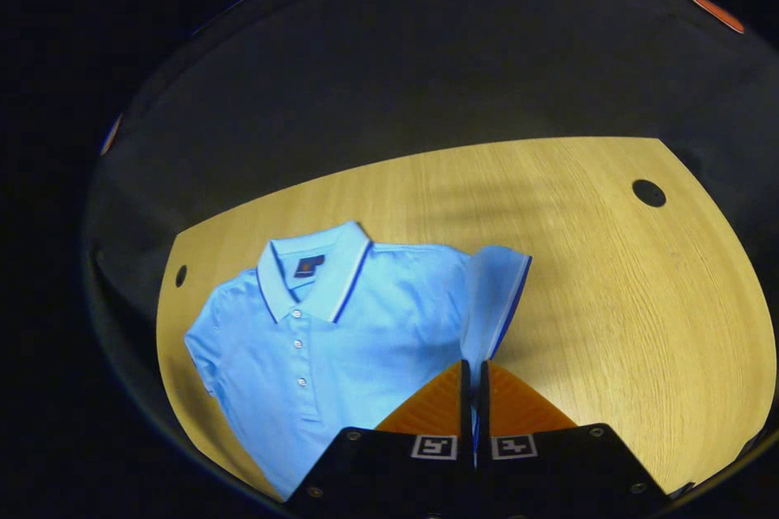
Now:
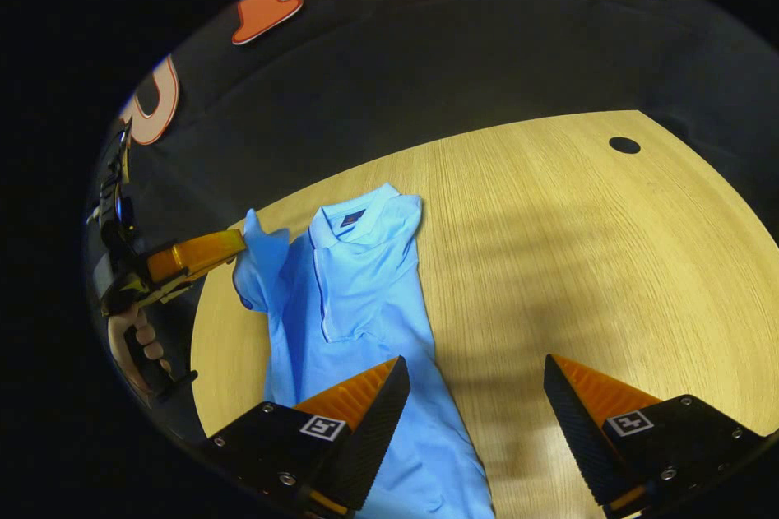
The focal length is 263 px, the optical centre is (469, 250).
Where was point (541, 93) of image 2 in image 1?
[559, 108]
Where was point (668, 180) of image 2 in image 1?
[690, 249]
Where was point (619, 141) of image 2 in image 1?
[642, 185]
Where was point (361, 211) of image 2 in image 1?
[320, 257]
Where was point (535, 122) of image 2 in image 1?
[544, 144]
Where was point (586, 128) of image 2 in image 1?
[603, 159]
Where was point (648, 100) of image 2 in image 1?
[672, 130]
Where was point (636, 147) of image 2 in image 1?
[660, 197]
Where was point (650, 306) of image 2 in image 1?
[648, 406]
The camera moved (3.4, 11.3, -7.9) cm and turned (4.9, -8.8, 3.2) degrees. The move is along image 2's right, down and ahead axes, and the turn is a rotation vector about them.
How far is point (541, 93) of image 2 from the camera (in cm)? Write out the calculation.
Match in image 1: (559, 108)
Lens distortion: too large to triangulate
Depth by eye ≈ 38.9 cm
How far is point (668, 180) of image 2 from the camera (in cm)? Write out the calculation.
Match in image 1: (690, 249)
Lens distortion: too large to triangulate
Depth by eye ≈ 27.9 cm
